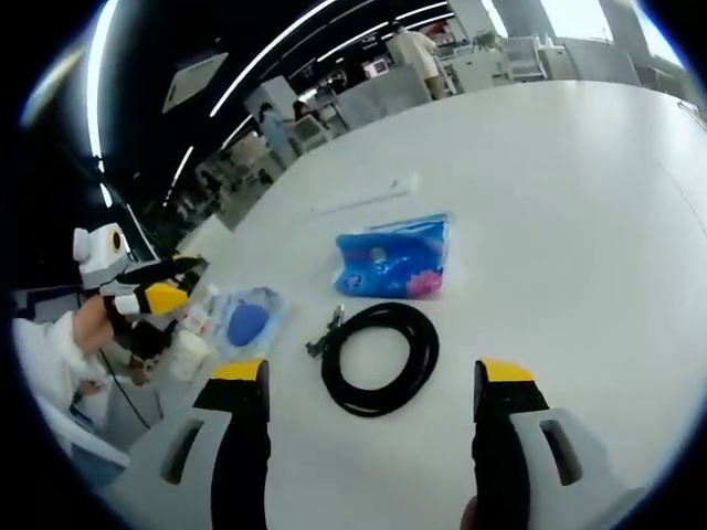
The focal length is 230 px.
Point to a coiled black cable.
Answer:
[381, 357]

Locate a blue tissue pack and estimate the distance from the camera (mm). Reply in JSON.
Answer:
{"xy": [397, 261], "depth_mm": 251}

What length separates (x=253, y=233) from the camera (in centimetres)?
64.1

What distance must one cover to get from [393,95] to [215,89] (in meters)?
4.31

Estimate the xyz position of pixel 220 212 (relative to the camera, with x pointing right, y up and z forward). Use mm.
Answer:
(-3354, 1045, 4531)

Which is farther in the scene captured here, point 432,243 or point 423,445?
point 432,243

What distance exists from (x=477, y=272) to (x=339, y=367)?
15.7cm

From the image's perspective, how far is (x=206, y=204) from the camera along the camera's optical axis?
169.31 inches

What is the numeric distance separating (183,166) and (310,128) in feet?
11.31

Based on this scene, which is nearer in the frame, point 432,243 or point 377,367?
point 377,367

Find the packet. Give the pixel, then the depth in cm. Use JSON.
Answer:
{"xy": [248, 321], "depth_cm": 32.3}

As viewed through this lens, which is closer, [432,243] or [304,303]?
[432,243]

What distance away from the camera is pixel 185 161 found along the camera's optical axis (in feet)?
11.91

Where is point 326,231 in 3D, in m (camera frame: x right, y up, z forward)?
(-0.070, 0.046, 0.400)

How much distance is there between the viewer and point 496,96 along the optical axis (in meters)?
0.50

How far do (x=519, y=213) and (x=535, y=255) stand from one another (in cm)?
6.2

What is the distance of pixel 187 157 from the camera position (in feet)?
11.91

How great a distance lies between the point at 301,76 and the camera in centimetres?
266.1

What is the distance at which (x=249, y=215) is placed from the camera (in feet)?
2.77

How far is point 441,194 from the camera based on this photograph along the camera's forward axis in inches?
12.10
